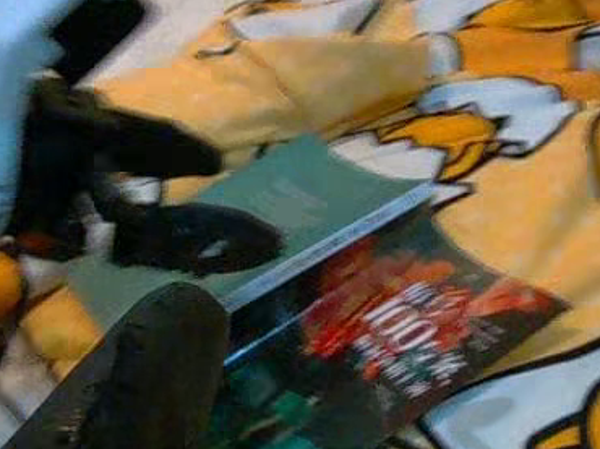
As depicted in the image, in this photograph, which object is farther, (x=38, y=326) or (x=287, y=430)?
(x=38, y=326)

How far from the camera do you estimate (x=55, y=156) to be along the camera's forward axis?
0.248 metres

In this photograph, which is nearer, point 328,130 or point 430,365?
point 430,365

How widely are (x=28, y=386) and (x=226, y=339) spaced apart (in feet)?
1.062

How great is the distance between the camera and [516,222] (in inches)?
15.05

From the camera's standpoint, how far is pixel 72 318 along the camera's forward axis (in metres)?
0.397

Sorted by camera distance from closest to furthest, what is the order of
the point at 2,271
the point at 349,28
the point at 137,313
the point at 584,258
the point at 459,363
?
1. the point at 137,313
2. the point at 459,363
3. the point at 584,258
4. the point at 2,271
5. the point at 349,28

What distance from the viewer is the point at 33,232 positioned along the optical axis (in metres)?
0.259

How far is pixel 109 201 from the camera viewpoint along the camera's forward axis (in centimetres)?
25.0

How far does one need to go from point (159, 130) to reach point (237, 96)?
19.0 cm

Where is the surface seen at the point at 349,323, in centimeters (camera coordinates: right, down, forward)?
(2.6, 5.3, 35.1)

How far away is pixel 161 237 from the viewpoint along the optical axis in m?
0.251

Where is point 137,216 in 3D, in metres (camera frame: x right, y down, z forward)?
(-0.058, -0.002, 0.248)

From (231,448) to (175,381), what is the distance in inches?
9.36

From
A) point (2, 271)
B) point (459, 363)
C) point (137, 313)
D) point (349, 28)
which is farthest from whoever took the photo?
point (349, 28)

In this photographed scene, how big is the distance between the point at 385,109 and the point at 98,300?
0.246 metres

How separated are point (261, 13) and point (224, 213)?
40.5cm

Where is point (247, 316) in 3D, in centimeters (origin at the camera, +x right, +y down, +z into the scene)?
(-2.8, 5.0, 35.9)

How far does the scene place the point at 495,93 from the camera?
1.680ft

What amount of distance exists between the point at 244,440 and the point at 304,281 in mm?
95

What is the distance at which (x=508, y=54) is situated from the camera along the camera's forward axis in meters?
0.572

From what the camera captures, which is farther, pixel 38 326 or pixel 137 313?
pixel 38 326

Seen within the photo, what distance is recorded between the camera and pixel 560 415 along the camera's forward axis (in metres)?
0.274
